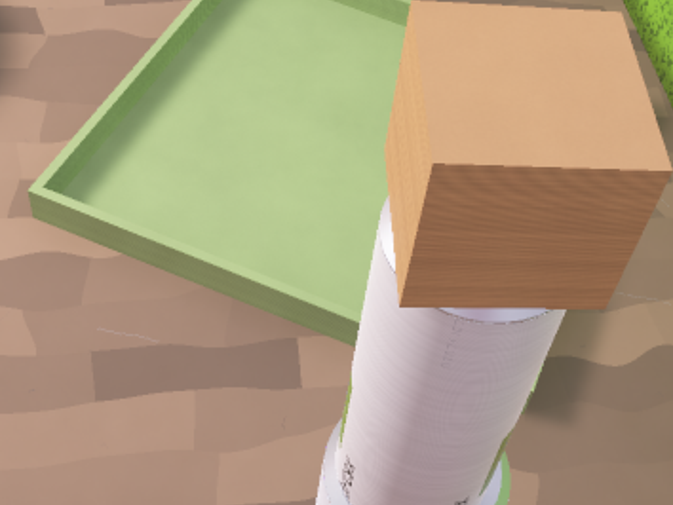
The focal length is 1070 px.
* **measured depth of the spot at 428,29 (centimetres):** 23.4
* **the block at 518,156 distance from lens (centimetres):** 21.3
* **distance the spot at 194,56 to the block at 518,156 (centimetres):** 52.7
